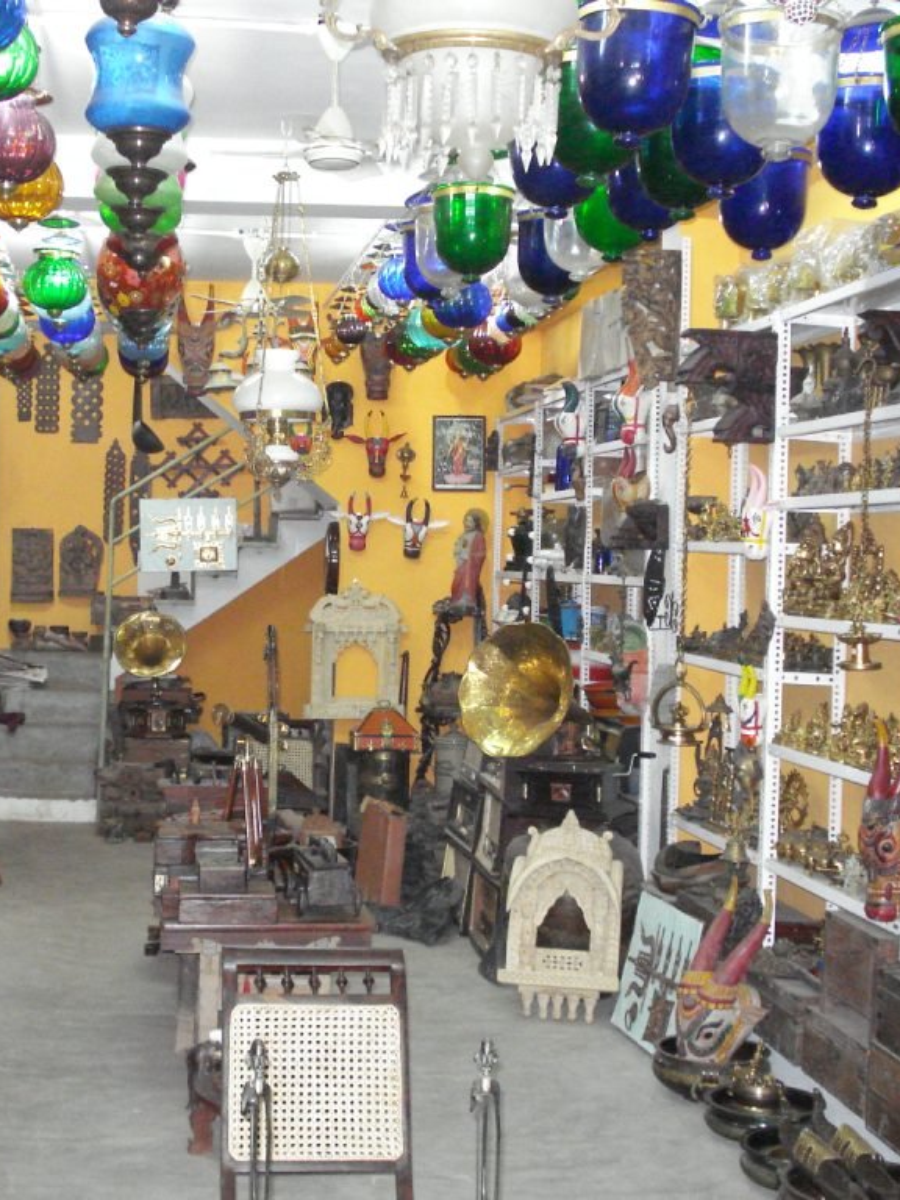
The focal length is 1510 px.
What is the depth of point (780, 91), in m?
2.541
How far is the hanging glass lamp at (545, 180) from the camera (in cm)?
326.4
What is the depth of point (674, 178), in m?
3.053
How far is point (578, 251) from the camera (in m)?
4.117
